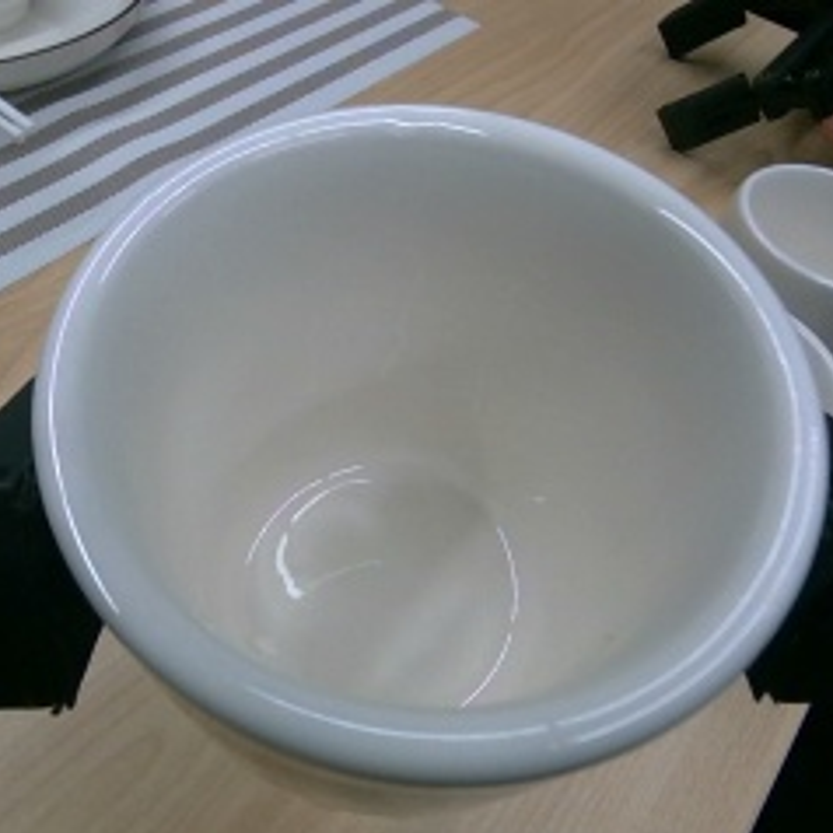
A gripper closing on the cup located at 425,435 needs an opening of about 3 inches.
